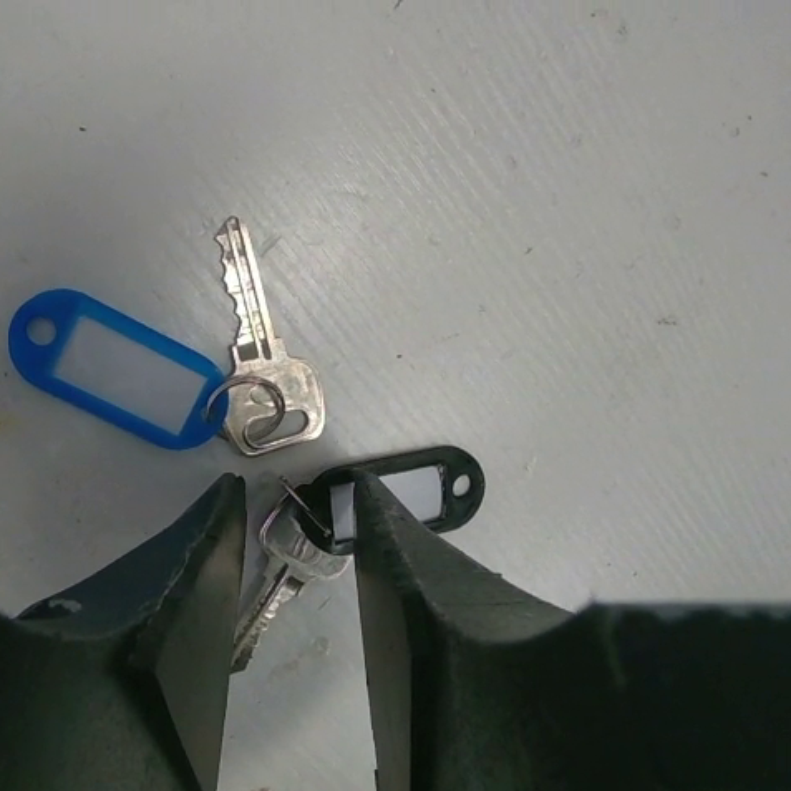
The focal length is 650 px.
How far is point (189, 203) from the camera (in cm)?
14.0
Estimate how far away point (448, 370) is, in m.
0.161
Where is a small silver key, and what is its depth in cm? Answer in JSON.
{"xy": [257, 352], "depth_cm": 14.8}
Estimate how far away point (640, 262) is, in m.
0.169
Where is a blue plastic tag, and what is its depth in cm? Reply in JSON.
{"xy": [55, 315], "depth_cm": 13.6}
